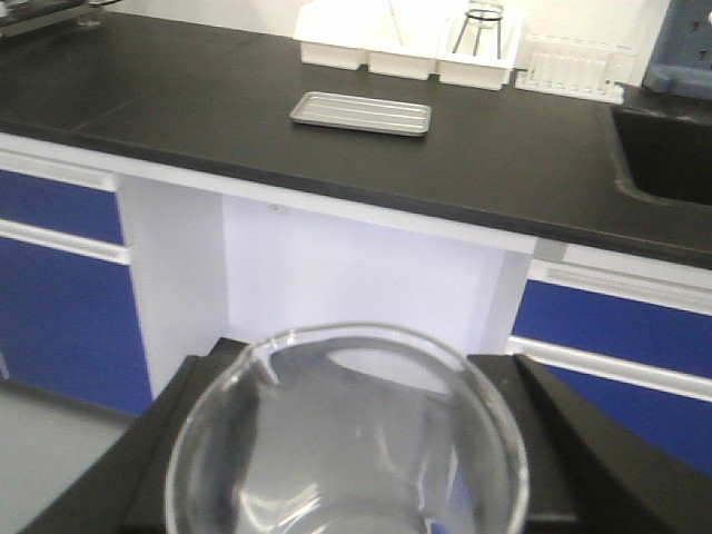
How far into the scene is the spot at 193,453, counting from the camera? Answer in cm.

~8.7 cm

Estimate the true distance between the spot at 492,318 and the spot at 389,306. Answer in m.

~0.288 m

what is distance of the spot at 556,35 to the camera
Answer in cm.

~127.8 cm

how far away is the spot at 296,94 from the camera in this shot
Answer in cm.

~107.2 cm

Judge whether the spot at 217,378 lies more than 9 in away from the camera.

no

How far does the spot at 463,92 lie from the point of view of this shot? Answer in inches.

~44.8 in

